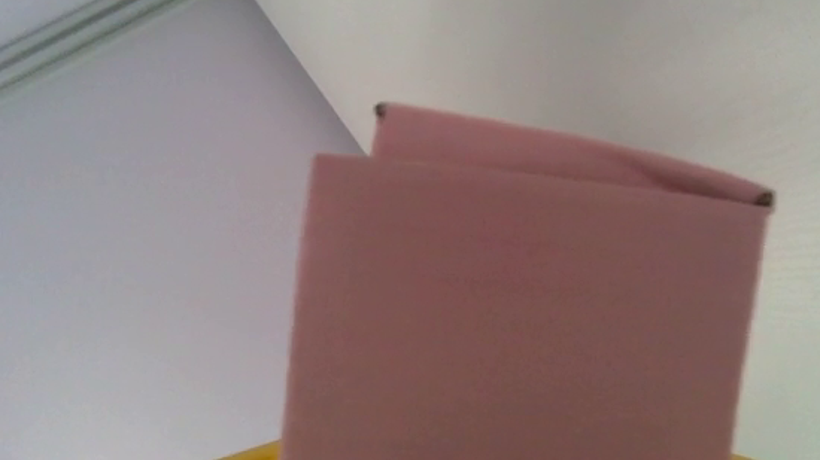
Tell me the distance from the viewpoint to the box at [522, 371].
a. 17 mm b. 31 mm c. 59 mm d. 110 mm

c

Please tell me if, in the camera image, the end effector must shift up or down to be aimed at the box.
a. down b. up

b

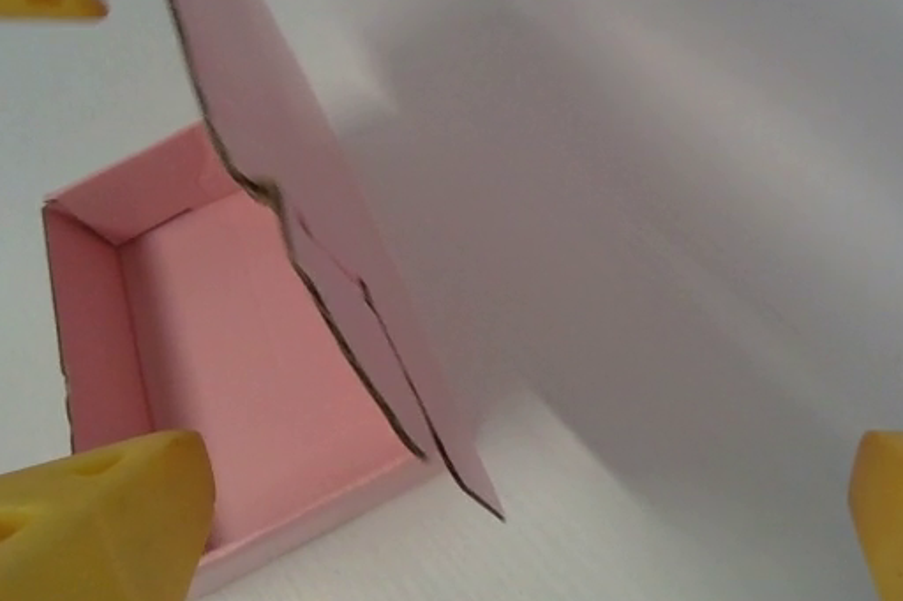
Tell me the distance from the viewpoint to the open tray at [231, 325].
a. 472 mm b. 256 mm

b

